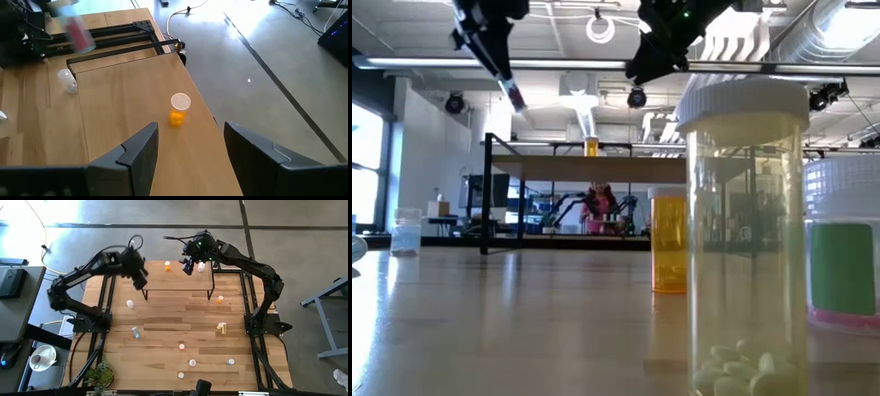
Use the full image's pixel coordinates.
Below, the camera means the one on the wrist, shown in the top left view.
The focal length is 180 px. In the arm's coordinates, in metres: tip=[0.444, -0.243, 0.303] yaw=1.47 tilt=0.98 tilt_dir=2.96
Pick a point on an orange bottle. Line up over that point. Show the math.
Orange bottle: at (178, 109)
Going straight down, the gripper lands at: (171, 179)
Error right in the image ≈ 0.002 m
Error up in the image ≈ 0.072 m
Image right, in the arm's axes = (cos(yaw), sin(yaw)) = (cos(1.47), sin(1.47)) = (0.101, 0.995)
Image up, in the arm's axes = (-sin(yaw), cos(yaw)) = (-0.995, 0.101)
Move = error right * image right + error up * image up = 0.002 * (0.101, 0.995) + 0.072 * (-0.995, 0.101) = (-0.071, 0.009) m
Target = tip + move = (0.444, -0.243) + (-0.071, 0.009) = (0.373, -0.234) m
Length of the move = sqrt((-0.071)^2 + 0.009^2) = 0.072 m
Lined up to begin with (within 0.02 m)? 0.072 >= 0.02, so no
